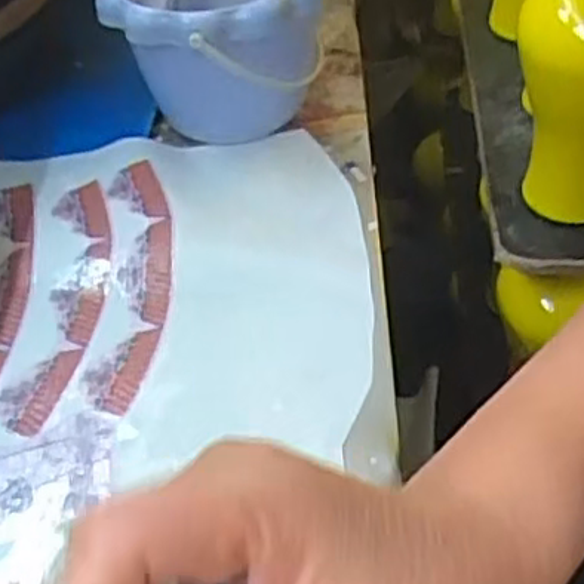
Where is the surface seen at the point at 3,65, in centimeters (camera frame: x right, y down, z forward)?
(-21.7, -17.0, 69.8)

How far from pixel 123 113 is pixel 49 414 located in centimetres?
28.7

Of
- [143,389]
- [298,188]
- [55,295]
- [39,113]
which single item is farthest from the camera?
[39,113]

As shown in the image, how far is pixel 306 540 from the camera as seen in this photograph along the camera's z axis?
217 millimetres

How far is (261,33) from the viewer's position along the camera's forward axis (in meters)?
0.571

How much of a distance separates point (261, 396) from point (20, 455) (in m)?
0.132

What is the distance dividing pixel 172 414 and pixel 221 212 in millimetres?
168

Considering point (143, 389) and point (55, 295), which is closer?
point (143, 389)

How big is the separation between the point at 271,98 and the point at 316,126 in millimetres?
63

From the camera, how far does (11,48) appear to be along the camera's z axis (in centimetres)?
69.1

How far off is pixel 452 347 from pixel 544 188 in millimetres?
523

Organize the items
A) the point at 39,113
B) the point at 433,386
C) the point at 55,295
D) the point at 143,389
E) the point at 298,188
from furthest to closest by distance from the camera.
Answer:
the point at 433,386 > the point at 39,113 > the point at 298,188 > the point at 55,295 > the point at 143,389

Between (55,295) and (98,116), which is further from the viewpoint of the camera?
(98,116)

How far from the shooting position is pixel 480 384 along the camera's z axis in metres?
1.200

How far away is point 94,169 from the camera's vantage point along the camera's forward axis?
25.24 inches

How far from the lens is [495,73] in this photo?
0.836 meters

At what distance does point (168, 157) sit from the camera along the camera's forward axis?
0.656 metres

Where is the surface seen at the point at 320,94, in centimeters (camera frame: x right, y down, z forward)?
(2.2, -15.0, 70.8)

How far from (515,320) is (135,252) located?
0.334 m

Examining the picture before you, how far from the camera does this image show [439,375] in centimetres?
119.9

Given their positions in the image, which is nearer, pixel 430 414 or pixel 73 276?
pixel 73 276

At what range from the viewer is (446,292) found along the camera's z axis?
112.3 centimetres

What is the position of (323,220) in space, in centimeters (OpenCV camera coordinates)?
(2.1, -4.6, 60.3)
